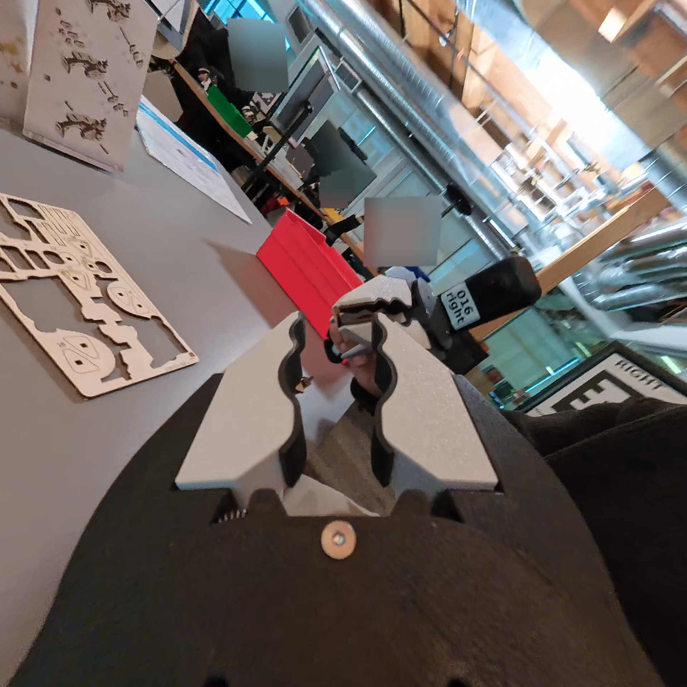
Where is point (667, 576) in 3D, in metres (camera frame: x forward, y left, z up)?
(0.180, -0.202, -0.146)

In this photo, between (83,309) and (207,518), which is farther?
(83,309)

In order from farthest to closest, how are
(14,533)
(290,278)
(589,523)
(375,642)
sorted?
(290,278) > (589,523) > (14,533) > (375,642)

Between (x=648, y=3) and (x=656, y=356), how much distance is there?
3035mm

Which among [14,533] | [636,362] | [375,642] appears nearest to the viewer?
[375,642]

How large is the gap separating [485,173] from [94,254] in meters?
5.361

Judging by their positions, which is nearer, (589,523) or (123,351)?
(123,351)

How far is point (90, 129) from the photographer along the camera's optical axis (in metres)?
0.294

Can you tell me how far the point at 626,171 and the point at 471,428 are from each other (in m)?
3.588

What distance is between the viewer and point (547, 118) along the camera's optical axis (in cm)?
312.8

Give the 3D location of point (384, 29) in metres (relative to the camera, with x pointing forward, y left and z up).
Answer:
(4.188, -0.601, 4.568)

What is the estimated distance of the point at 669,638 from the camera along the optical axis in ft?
0.529

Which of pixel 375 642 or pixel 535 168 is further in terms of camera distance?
pixel 535 168

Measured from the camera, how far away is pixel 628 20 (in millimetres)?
1959

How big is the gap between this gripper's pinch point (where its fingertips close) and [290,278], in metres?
0.400

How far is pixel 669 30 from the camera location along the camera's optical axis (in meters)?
2.101

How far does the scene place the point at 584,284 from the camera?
11.307 feet

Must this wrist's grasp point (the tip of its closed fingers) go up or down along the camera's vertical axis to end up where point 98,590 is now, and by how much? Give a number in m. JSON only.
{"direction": "down", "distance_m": 0.055}

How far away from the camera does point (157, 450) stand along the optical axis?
0.228 feet

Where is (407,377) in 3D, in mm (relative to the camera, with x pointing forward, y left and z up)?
(93, -21, -11)

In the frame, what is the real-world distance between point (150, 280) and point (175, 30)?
33.0 centimetres

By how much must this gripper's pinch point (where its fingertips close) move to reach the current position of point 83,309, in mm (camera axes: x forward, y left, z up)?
(40, 174, 8)

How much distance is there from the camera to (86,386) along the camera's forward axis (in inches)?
6.41

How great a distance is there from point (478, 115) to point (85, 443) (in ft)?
19.585

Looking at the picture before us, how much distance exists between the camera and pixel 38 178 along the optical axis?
24.1cm

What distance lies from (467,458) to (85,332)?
231mm

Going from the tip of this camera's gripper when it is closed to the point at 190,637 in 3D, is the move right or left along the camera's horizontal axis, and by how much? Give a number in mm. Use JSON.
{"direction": "left", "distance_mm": 21}
